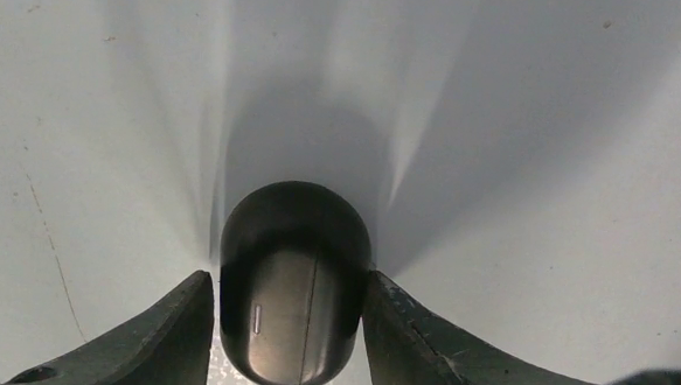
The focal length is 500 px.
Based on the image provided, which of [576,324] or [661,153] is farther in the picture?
[576,324]

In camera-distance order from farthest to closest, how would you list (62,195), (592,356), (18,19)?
(592,356) > (62,195) > (18,19)

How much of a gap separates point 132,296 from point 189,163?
5.5cm

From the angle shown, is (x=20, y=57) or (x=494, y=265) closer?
(x=20, y=57)

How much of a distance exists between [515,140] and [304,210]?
55 mm

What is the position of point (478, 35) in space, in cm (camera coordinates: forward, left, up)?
(11.8, -3.0, 3.5)

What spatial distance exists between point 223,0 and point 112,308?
106mm

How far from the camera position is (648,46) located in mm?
118

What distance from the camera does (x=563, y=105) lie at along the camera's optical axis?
124 millimetres

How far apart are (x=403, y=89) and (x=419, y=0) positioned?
0.78 inches

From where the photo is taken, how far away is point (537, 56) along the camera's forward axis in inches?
4.70

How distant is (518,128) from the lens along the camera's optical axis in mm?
127

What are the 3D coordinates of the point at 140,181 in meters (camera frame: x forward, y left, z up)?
(0.137, 0.056, 0.003)

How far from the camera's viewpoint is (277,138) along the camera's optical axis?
130 mm

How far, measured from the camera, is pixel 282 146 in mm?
131

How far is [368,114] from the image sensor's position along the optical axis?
0.127 meters

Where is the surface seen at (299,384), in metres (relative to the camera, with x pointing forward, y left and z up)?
(0.139, 0.012, -0.055)

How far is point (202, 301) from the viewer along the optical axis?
121 mm

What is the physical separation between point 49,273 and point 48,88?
64mm

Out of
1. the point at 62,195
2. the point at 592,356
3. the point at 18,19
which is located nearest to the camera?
the point at 18,19

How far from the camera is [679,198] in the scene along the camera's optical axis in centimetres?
13.5

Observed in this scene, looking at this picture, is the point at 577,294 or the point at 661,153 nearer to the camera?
the point at 661,153

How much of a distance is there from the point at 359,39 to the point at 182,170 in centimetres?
5.8
